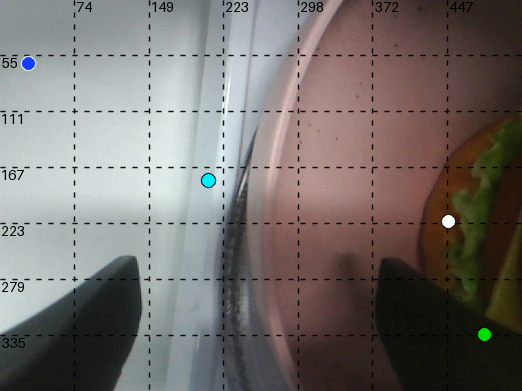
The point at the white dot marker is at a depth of 167 millimeters.
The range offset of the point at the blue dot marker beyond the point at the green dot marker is 82 millimeters.
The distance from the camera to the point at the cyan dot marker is 152 millimeters.
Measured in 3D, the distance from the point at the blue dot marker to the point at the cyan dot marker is 86 millimeters.
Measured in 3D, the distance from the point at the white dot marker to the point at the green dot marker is 93 millimeters.
